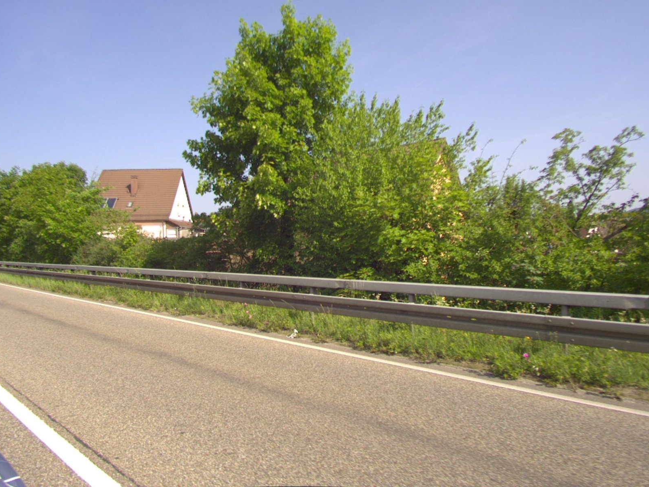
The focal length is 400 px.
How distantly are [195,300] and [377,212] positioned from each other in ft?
15.9

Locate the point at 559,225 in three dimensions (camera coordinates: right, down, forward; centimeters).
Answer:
(463, -35, 828)

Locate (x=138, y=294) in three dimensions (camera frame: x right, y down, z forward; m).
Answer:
(-5.01, 1.35, 10.63)

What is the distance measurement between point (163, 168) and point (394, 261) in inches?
1812

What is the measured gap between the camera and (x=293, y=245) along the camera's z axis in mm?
12028

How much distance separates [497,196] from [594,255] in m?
2.62

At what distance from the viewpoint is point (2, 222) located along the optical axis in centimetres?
2584

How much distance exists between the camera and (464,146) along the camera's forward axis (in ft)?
32.6

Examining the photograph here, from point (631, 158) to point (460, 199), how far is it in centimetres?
293

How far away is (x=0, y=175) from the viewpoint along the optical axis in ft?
87.2

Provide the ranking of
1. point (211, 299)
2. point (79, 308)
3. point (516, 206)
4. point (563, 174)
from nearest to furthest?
1. point (563, 174)
2. point (516, 206)
3. point (211, 299)
4. point (79, 308)

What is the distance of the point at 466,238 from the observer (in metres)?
8.08

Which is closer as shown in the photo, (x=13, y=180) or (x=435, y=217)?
(x=435, y=217)

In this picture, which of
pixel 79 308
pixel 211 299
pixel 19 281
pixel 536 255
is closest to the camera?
pixel 536 255

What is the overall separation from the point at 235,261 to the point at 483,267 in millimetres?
8577

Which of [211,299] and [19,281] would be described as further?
[19,281]

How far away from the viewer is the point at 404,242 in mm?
8045

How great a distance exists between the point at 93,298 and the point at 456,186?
1065cm

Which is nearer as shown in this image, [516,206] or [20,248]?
[516,206]

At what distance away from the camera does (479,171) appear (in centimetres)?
898

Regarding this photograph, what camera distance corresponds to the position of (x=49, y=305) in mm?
10576

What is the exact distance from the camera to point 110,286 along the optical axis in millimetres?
10727

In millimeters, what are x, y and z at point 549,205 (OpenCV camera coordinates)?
(4030, -656, 7536)
